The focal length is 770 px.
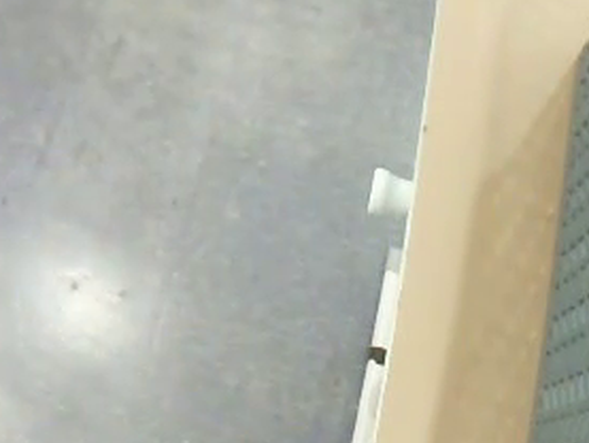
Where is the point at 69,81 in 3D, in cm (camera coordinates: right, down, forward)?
(-41.2, -25.4, 135.4)

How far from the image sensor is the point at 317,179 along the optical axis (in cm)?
130.0

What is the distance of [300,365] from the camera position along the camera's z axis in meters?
1.197

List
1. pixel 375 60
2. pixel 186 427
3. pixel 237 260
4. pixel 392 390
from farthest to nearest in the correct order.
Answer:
pixel 375 60 > pixel 237 260 > pixel 186 427 > pixel 392 390

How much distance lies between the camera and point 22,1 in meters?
1.414

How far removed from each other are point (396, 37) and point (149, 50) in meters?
0.456

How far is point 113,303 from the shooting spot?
4.011 feet

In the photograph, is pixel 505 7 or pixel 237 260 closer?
pixel 505 7

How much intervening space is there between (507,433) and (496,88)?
0.190 metres

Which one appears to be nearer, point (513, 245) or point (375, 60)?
point (513, 245)

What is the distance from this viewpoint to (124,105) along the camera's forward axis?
1.340m

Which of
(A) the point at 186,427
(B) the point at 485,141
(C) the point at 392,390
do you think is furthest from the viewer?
(A) the point at 186,427

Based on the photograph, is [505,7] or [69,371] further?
[69,371]

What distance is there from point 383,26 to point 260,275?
1.734ft

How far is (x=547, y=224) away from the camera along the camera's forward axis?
399 millimetres

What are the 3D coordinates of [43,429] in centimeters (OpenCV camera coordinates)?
(-39.9, 32.8, 115.1)

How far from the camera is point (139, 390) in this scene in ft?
3.862

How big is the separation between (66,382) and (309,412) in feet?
1.272

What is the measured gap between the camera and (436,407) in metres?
0.369

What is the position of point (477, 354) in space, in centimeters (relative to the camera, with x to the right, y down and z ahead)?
(9.2, 6.7, 37.7)

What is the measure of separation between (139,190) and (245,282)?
0.241 meters

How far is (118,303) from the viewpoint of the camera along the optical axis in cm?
122.3

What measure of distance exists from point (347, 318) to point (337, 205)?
0.629ft
